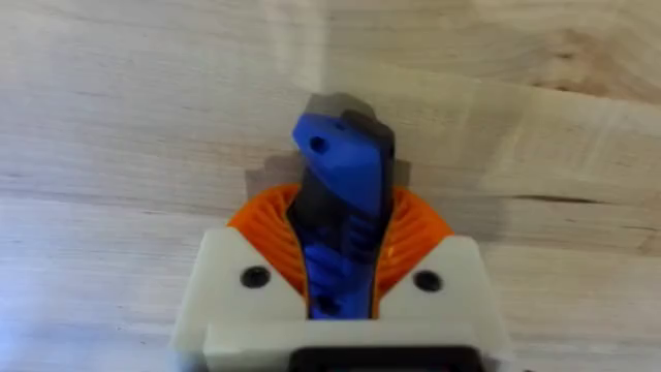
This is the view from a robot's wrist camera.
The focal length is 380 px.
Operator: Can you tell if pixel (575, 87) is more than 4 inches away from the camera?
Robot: yes
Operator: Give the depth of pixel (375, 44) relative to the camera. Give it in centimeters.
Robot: approx. 16.9 centimeters
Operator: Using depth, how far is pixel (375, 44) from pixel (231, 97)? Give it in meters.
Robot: approx. 0.070 meters
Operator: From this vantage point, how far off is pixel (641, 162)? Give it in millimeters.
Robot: approx. 205 millimeters
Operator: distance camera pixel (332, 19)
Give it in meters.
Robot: approx. 0.163 meters
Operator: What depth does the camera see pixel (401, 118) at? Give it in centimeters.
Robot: approx. 18.5 centimeters
